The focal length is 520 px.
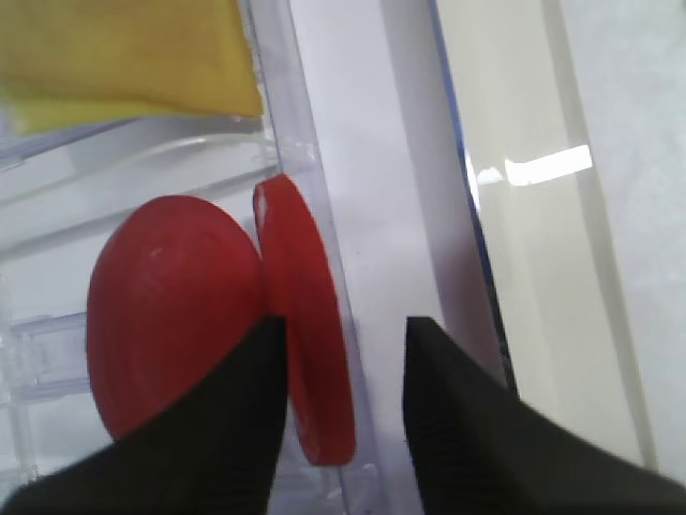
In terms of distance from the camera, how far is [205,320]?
156mm

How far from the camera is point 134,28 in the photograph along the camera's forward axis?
0.15 m

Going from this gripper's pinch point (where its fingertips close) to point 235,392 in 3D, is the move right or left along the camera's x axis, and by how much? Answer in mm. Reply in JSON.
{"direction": "left", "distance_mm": 18}

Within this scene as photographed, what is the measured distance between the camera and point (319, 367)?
121mm

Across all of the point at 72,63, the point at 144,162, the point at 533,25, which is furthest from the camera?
the point at 144,162

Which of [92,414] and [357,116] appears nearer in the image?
[357,116]

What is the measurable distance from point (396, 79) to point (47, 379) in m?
0.20

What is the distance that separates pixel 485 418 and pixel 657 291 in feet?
0.33

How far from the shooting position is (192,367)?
0.483ft

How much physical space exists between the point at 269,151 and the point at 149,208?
0.06 metres

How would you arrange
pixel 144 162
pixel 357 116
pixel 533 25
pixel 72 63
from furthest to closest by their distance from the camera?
pixel 144 162 > pixel 357 116 > pixel 533 25 > pixel 72 63

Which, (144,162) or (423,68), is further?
(144,162)

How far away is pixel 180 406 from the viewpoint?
79mm

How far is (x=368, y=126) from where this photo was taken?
0.601 feet

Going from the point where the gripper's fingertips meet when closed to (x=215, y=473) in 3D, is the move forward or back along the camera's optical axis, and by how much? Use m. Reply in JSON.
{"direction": "back", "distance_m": 0.060}

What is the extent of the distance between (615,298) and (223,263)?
119 millimetres

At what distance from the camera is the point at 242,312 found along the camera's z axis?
173 millimetres

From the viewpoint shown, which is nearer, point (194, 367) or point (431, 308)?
point (194, 367)

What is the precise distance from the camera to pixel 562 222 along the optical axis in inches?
6.24

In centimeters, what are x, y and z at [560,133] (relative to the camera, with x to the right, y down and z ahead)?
(6.5, -3.0, 15.8)

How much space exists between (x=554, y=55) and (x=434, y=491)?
12.7 cm

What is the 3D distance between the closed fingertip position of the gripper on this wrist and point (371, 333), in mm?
65

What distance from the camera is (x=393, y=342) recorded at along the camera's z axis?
182 millimetres

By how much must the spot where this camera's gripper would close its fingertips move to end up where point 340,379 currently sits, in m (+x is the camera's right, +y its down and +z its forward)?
(-0.002, 0.006, 0.001)

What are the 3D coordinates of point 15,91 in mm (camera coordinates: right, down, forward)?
(-81, -35, 131)

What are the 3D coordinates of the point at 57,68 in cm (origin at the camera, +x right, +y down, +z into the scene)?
(-7.3, -4.2, 13.5)

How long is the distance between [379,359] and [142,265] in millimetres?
88
